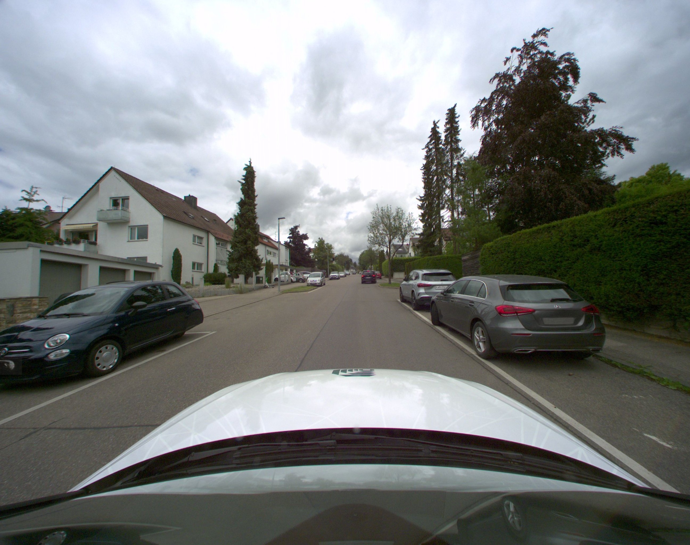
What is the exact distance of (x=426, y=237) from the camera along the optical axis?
27.0 meters

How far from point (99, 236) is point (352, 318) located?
2695cm

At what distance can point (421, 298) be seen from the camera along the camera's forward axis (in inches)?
378

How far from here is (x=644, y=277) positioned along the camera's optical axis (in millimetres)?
5001

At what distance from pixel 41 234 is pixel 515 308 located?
139 feet

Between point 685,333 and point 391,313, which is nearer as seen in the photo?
point 685,333

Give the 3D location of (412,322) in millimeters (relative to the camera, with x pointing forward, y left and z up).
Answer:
(7663, -1850, -1502)

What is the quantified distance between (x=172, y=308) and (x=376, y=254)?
72.8 metres

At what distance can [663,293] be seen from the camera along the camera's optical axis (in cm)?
469

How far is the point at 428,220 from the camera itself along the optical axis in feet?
93.8

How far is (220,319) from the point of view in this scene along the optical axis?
9577mm

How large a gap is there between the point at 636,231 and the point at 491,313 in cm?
358

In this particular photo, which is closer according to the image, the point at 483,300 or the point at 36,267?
the point at 483,300

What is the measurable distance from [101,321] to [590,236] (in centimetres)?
1010

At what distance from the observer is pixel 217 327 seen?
793 cm

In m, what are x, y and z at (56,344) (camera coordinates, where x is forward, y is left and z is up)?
(3.76, 4.27, -1.06)

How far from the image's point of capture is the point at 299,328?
23.6 feet

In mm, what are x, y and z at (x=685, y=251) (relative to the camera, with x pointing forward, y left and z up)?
(4299, -5585, 328)

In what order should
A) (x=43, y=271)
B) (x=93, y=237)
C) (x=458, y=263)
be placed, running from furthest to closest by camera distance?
(x=93, y=237) > (x=458, y=263) > (x=43, y=271)

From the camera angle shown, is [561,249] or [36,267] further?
[36,267]

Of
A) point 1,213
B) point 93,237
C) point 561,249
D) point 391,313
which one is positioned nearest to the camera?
point 561,249

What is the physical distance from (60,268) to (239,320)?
32.8 feet

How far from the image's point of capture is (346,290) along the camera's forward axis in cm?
2045
